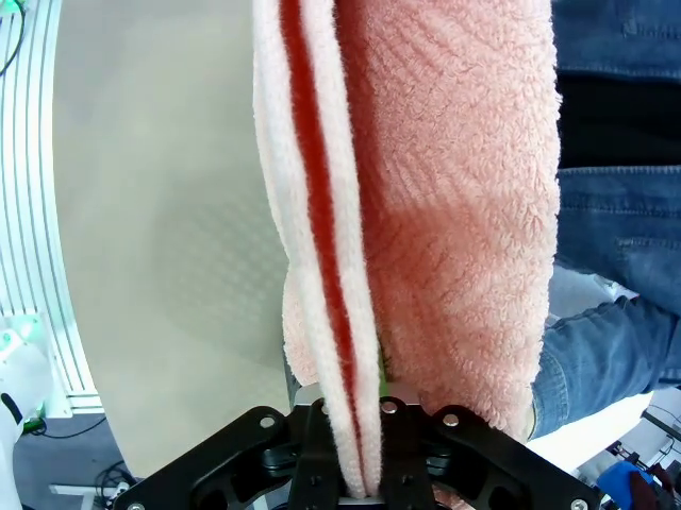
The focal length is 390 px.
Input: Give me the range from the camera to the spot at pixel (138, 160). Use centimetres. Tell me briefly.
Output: The spot at pixel (138, 160) is at a depth of 46.3 centimetres.
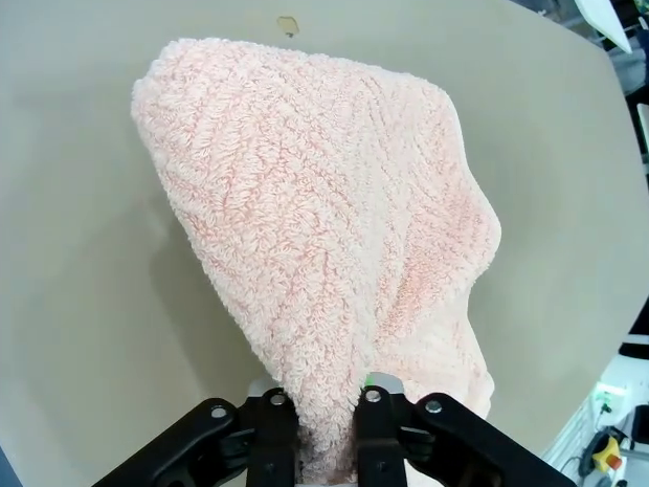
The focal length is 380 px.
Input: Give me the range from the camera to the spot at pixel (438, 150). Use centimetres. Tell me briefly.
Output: The spot at pixel (438, 150) is at a depth of 15.8 centimetres.
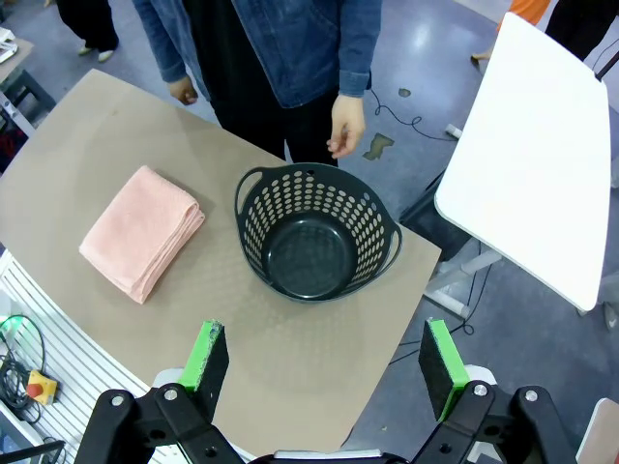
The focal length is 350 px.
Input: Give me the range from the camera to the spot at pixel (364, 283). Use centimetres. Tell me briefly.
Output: The spot at pixel (364, 283) is at a depth of 58.7 centimetres.
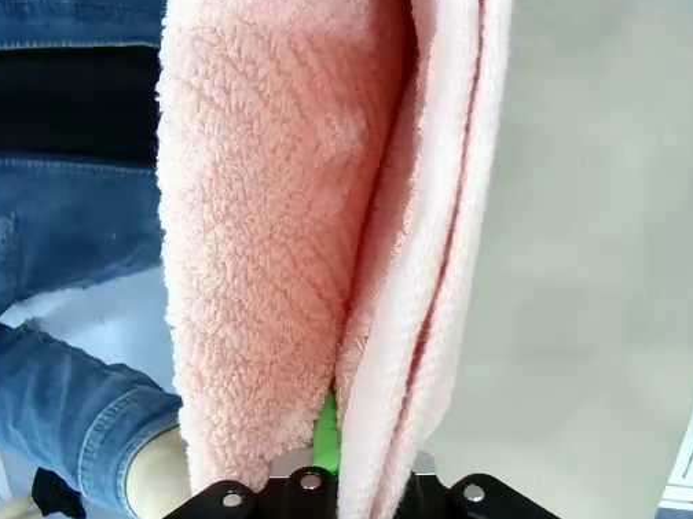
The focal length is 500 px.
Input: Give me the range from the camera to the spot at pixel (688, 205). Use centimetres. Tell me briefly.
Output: The spot at pixel (688, 205) is at a depth of 45.5 centimetres.
